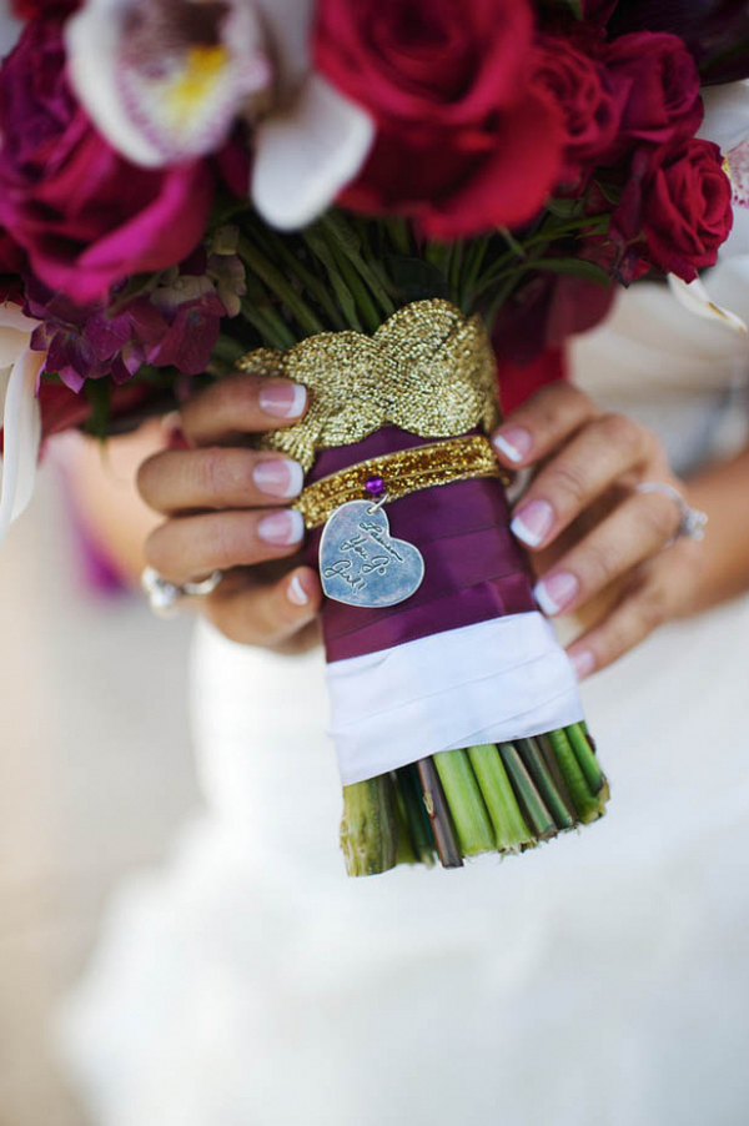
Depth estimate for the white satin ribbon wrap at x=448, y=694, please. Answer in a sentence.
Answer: The photo places the white satin ribbon wrap at x=448, y=694 at a depth of 11.8 inches.
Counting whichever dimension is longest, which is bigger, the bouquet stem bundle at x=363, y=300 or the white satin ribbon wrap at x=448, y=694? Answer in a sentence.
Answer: Between the bouquet stem bundle at x=363, y=300 and the white satin ribbon wrap at x=448, y=694, the physically larger object is the bouquet stem bundle.
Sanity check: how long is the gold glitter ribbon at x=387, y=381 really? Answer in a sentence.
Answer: Along its longest axis, the gold glitter ribbon at x=387, y=381 measures 2.4 inches.
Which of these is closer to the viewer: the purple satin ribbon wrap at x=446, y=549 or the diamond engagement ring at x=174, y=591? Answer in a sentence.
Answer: Of the purple satin ribbon wrap at x=446, y=549 and the diamond engagement ring at x=174, y=591, the camera is closer to the purple satin ribbon wrap.
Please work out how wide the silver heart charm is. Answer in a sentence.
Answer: From the image, the width of the silver heart charm is estimated at 1.0 inches.
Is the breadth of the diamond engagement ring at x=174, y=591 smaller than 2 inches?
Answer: Yep.
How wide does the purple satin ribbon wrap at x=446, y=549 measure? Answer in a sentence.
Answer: The estimated width of the purple satin ribbon wrap at x=446, y=549 is 1.9 inches.
